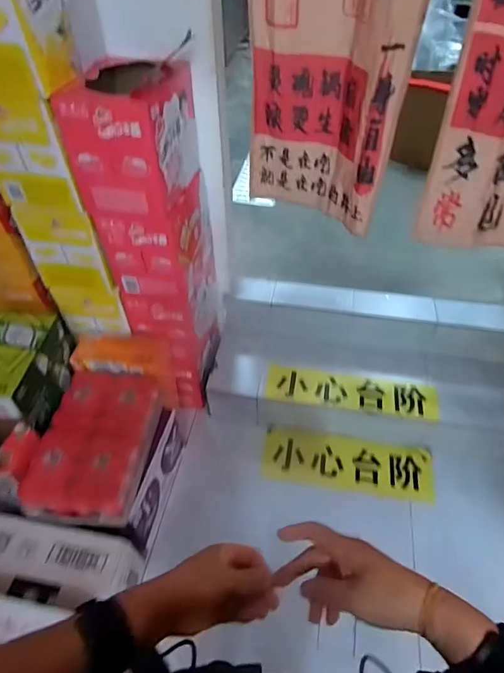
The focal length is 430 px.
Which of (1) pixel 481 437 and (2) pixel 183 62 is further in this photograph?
(1) pixel 481 437

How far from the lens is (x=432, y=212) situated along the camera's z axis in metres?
1.396

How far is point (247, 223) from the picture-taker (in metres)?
2.342

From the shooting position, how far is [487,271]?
1.833 metres

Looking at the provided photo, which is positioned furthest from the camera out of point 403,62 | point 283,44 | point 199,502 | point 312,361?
point 312,361

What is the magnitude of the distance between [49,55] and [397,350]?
1.455 meters

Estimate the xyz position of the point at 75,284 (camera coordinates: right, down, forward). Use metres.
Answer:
(-0.546, -0.164, 1.354)

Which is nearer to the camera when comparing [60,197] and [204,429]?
[60,197]

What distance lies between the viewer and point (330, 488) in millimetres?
1599

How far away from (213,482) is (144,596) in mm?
1238

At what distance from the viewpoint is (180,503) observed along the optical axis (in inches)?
62.57

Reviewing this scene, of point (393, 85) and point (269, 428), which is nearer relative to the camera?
point (393, 85)

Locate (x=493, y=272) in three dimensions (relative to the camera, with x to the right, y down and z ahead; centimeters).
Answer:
(108.3, -28.7, 183.9)

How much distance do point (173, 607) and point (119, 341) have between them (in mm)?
1120

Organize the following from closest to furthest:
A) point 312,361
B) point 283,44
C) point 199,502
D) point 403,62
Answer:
point 403,62
point 283,44
point 199,502
point 312,361

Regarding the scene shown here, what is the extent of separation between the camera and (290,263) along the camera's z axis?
208.9 cm

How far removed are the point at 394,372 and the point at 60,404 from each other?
1.238 m

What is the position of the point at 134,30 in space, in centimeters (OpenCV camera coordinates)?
(-28.7, -75.4, 104.4)

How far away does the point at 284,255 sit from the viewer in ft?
6.813

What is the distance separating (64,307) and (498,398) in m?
1.639

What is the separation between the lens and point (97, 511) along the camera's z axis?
3.811ft

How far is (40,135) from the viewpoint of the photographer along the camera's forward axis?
0.967m

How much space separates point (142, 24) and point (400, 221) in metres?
1.406
